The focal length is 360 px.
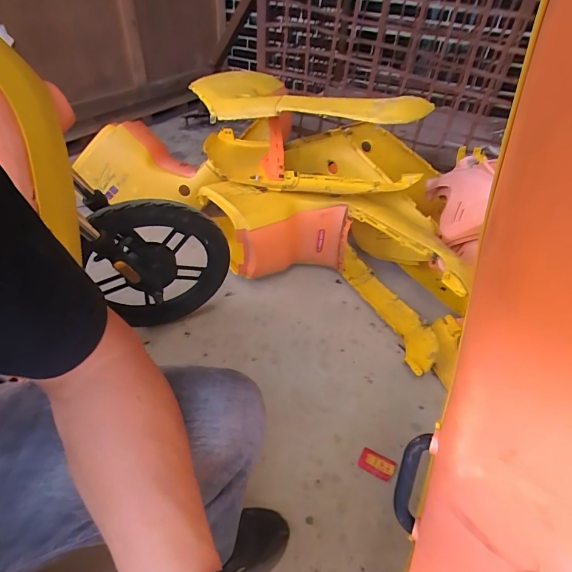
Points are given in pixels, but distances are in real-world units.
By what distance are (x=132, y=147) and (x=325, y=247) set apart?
0.795 metres

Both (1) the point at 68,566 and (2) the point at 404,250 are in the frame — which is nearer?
(1) the point at 68,566

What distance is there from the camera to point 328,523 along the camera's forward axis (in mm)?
697

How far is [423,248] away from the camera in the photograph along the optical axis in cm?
88.7

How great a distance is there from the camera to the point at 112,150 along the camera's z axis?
1319 mm

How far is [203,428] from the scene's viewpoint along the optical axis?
1.027ft

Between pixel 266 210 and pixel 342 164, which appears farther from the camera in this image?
pixel 342 164

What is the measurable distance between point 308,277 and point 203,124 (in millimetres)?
1675

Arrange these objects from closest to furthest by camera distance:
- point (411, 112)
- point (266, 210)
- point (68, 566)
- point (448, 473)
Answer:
point (448, 473) < point (68, 566) < point (411, 112) < point (266, 210)

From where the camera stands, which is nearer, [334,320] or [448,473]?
[448,473]

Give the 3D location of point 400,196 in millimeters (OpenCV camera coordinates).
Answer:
(332, -260, 1053)

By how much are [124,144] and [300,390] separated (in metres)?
1.071

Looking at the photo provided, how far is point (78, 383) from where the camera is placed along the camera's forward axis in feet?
0.872

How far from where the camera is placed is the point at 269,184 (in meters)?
1.152

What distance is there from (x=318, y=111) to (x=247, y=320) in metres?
0.601

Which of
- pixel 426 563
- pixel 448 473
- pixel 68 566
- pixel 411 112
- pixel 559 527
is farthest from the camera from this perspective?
pixel 411 112

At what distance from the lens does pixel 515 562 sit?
1.131 feet

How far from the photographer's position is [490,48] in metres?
1.637

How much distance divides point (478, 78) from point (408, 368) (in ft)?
5.369

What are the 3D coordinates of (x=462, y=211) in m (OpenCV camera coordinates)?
(0.473, -0.201, 0.973)

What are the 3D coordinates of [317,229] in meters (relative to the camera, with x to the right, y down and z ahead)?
(0.099, -0.180, 1.150)

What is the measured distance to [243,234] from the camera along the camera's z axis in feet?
3.460

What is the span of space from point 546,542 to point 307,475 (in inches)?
19.94
